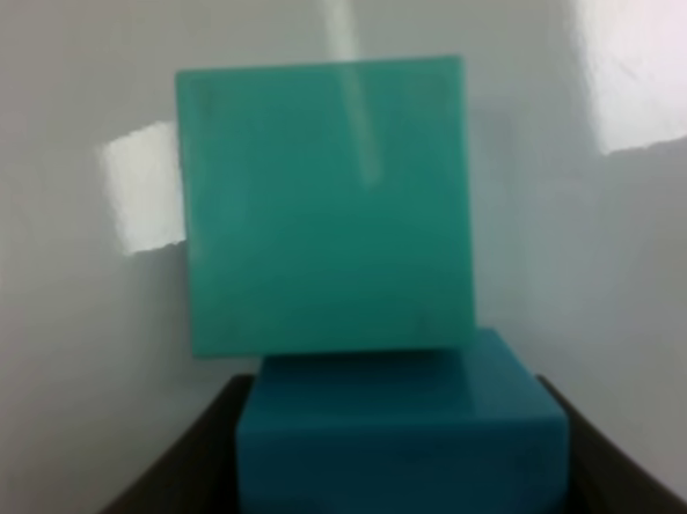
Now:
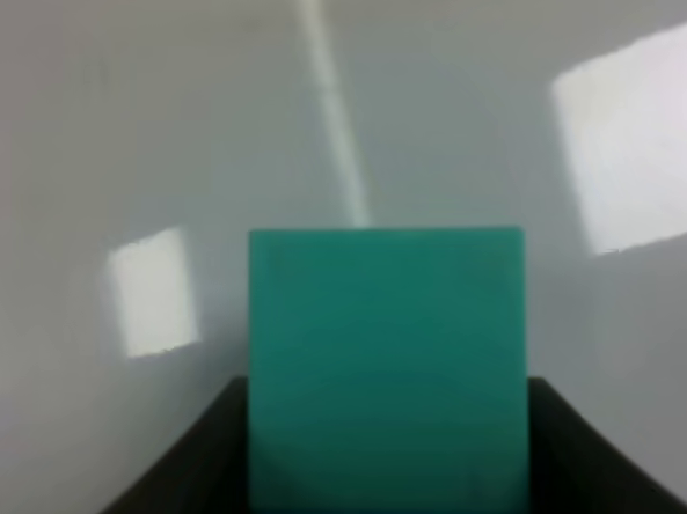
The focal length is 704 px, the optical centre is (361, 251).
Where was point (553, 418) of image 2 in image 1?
on the gripper
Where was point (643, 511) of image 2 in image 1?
on the gripper
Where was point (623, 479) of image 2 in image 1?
on the gripper
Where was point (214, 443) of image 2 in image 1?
on the gripper
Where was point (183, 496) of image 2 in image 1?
on the gripper
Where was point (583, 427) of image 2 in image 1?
on the gripper
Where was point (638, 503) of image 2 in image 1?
on the gripper
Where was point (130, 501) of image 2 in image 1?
on the gripper
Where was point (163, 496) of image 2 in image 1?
on the gripper
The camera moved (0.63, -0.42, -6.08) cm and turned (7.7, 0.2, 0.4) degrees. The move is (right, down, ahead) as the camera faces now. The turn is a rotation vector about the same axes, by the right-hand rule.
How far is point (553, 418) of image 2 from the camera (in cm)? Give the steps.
Same point in image 1: it moves with the camera, so can't triangulate
Depth ≈ 11.0 cm
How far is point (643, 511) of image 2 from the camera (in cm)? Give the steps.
Same point in image 1: it moves with the camera, so can't triangulate
Depth ≈ 8.2 cm
